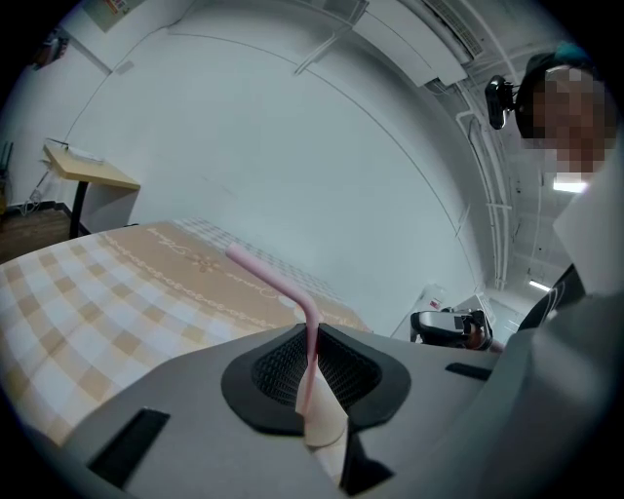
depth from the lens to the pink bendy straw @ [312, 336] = 10.0 centimeters.
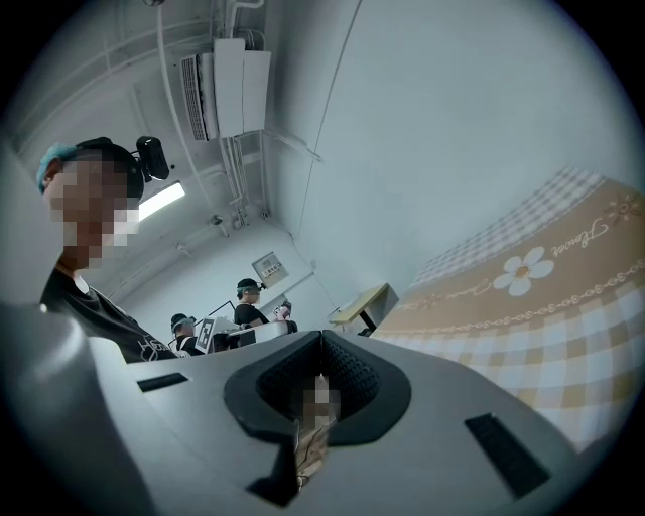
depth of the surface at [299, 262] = 265.5 centimeters.
